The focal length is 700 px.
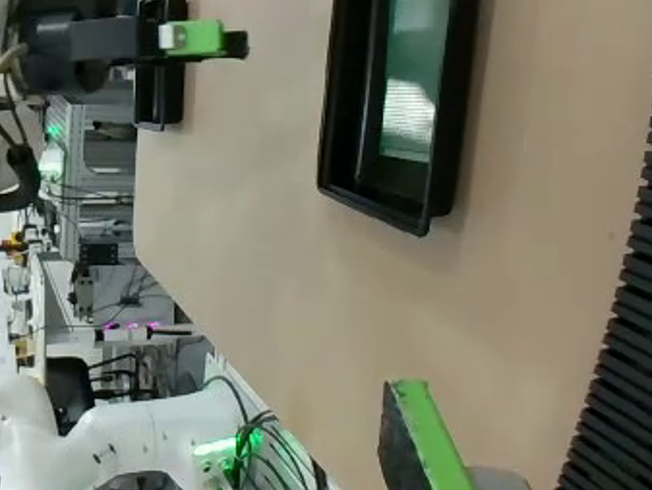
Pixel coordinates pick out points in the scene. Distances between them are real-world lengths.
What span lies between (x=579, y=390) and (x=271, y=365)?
1.231 feet

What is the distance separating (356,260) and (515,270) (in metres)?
0.170

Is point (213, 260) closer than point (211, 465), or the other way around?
point (213, 260)

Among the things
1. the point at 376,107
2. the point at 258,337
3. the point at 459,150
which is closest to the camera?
the point at 459,150

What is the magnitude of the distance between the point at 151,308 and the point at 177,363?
1.039ft

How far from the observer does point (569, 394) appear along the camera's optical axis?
0.364m

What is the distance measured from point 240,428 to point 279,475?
0.328 feet

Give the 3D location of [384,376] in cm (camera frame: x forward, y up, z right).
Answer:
(51.8, -9.8, 4.5)

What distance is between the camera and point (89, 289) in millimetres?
3384

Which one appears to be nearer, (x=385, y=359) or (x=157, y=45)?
(x=157, y=45)

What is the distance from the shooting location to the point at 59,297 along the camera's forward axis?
307.2 centimetres

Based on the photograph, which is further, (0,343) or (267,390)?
(0,343)

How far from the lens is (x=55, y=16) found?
1.552ft

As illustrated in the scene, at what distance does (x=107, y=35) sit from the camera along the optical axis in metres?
0.454

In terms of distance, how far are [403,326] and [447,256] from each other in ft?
0.232

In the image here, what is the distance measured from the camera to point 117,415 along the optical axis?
1011 mm

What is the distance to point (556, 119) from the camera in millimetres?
369

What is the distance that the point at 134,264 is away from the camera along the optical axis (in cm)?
340.8

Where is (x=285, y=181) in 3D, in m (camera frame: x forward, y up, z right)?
(0.648, 0.059, -0.037)

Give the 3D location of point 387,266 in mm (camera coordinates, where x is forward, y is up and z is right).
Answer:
(514, -16, 46)

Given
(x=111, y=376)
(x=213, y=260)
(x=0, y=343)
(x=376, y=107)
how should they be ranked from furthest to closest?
(x=111, y=376) > (x=0, y=343) > (x=213, y=260) > (x=376, y=107)

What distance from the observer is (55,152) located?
8.579ft

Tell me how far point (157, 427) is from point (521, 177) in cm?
79.1
